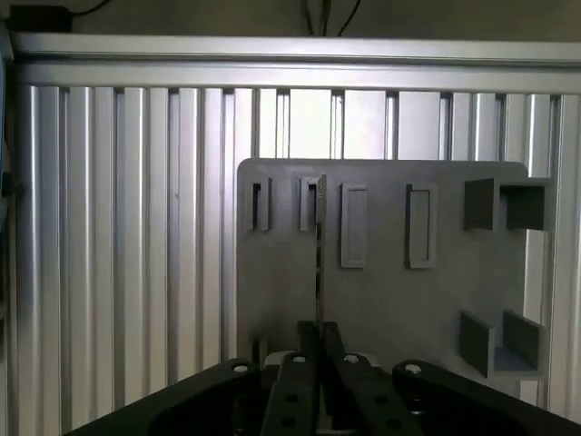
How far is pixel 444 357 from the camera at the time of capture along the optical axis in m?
0.255

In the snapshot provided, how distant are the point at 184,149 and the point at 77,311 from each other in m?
0.143

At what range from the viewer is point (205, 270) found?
0.856 ft

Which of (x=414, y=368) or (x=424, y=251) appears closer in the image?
(x=414, y=368)

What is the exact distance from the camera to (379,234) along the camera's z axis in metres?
0.251

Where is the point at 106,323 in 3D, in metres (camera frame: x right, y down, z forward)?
(-0.135, 0.075, 0.261)

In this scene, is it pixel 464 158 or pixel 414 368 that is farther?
pixel 464 158

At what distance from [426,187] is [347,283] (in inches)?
3.36

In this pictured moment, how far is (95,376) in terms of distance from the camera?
0.262 m

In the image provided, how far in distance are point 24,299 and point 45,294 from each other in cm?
1.7

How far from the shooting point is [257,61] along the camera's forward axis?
25.9cm

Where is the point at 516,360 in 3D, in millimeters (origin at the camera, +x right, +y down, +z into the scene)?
(150, 91, 234)

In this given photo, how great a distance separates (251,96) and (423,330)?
0.208 metres

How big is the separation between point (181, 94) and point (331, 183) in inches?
4.95

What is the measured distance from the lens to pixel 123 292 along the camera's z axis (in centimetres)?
26.1

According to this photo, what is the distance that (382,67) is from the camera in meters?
0.259

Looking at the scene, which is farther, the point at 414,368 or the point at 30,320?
the point at 30,320

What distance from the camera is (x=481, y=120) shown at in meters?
0.258

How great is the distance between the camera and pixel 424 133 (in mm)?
258

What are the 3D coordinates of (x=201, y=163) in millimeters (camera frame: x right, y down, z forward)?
(-64, -42, 259)

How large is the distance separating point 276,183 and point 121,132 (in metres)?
0.121
